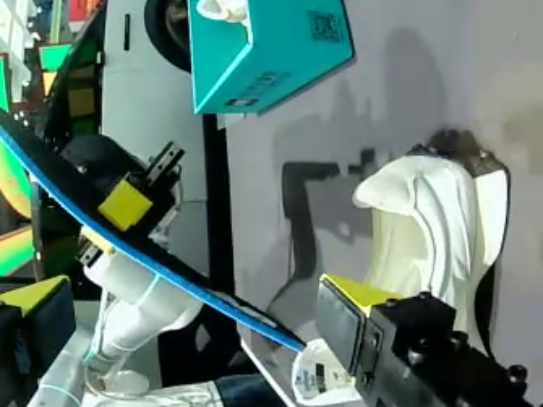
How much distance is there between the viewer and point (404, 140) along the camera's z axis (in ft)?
1.138

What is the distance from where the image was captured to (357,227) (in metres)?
0.446

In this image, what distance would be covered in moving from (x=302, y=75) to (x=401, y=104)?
17.8cm

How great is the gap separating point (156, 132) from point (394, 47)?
2408mm

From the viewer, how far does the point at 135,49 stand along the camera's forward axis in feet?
7.806

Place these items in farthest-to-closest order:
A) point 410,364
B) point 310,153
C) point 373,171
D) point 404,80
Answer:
point 310,153, point 373,171, point 404,80, point 410,364

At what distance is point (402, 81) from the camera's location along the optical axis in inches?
13.09

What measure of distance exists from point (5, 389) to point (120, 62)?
2778 mm

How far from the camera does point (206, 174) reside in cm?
266.7

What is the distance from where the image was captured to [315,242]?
55.4 centimetres

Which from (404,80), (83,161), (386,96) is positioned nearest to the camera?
(83,161)

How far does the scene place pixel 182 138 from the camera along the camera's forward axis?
2571 mm

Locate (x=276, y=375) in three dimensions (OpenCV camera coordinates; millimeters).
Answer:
(30, 403, 739)

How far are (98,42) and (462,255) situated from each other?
2.861 m

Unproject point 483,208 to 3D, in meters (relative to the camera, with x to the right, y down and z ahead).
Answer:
(0.168, 0.010, 0.233)

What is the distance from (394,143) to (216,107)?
1.270ft

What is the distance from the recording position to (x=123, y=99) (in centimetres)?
236.5

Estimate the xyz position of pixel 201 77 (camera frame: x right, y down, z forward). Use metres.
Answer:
(-0.143, -0.268, 0.684)

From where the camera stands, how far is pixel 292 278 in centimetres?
64.3

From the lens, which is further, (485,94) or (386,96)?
(386,96)

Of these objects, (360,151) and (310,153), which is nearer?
(360,151)

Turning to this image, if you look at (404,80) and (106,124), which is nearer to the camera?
(404,80)

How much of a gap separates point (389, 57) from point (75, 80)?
2633mm
